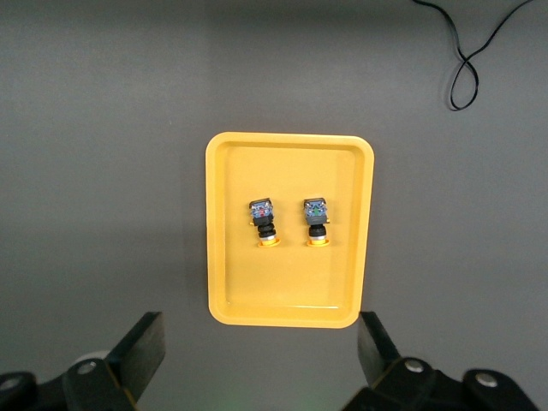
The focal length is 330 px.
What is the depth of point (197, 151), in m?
0.55
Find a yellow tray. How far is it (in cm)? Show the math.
Location: (288, 284)
Endpoints: (284, 326), (290, 134)
Span in pixels = sqrt((290 - 284)**2 + (326 - 134)**2) = 192 px
Real span ~ 33.2 cm
Distance from the camera = focal length * real span / span in pixels = 330 * 33.2 / 192 = 57.1 cm
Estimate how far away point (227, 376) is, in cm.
64.1
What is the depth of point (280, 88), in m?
0.52
